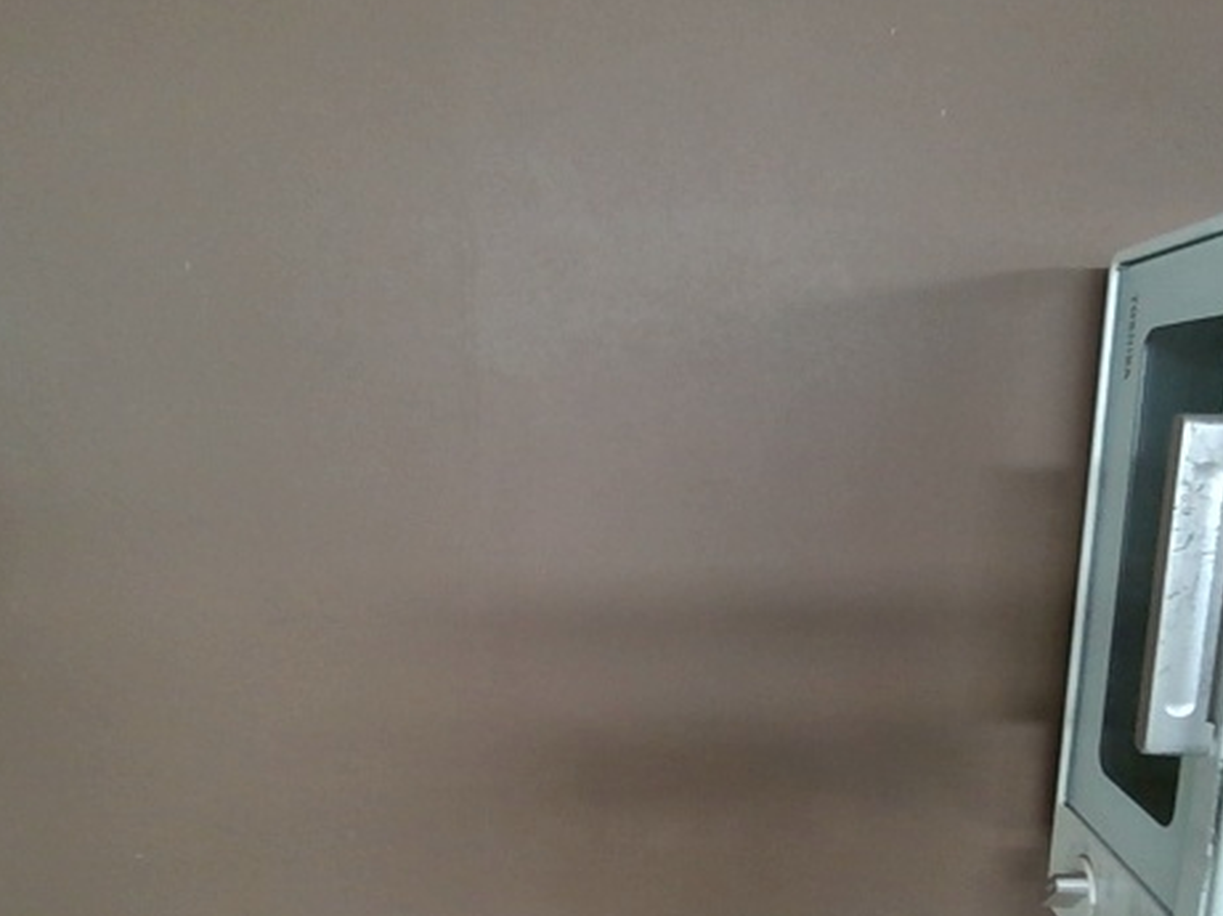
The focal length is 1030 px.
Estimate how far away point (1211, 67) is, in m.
0.534
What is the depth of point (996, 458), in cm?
57.1
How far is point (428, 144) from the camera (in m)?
0.548
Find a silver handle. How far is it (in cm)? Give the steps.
Pixel: (1208, 447)
Opposite edges: (1168, 753), (1216, 419)
Apparent span = √((1216 − 1168)² + (753 − 419)²) = 337 px
Real span ≈ 12.9 cm
Distance = focal length × real span / apparent span = 1030 × 12.9 / 337 = 39.4 cm
